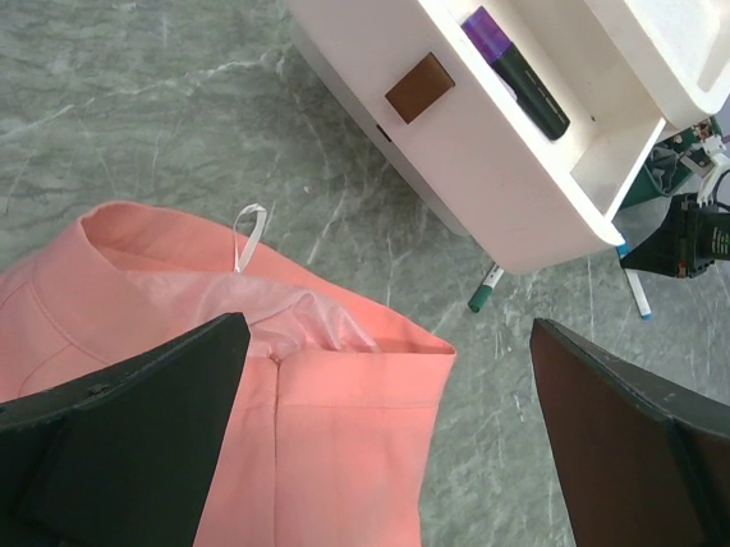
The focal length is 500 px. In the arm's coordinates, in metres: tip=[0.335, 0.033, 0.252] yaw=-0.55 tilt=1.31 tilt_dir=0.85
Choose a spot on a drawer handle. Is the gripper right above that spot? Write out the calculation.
Drawer handle: at (427, 82)
Where the gripper would land: (204, 402)
Gap right in the picture ≈ 0.042 m
Gap up in the picture ≈ 0.143 m
Picture right, in the arm's axes = (cos(yaw), sin(yaw)) = (cos(-0.55), sin(-0.55)) = (0.853, -0.523)
Picture up, in the arm's axes = (-sin(yaw), cos(yaw)) = (0.523, 0.853)
Move = gap right × picture right + gap up × picture up = 0.042 × (0.853, -0.523) + 0.143 × (0.523, 0.853) = (0.111, 0.100) m
Goal = tip + move = (0.335, 0.033) + (0.111, 0.100) = (0.446, 0.133) m
Distance to move = √(0.111² + 0.100²) = 0.149 m
Lined up (within 0.02 m)? 0.149 ≥ 0.02, so no
